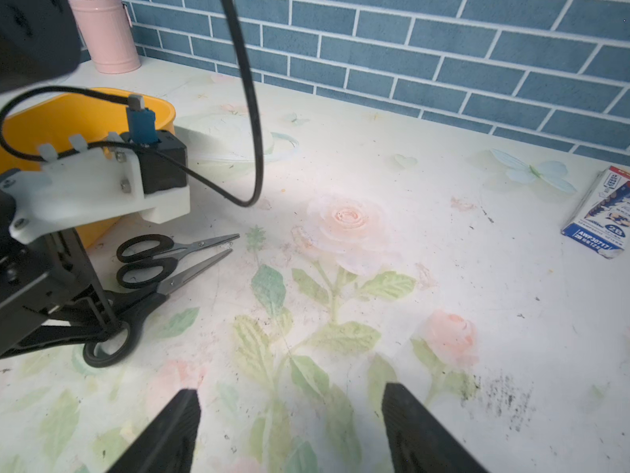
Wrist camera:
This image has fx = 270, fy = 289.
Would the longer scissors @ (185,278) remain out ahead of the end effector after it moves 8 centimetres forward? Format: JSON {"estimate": true}
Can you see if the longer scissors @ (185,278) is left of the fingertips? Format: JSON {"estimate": true}
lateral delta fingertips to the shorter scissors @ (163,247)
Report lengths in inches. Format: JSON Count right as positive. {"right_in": -5.0}
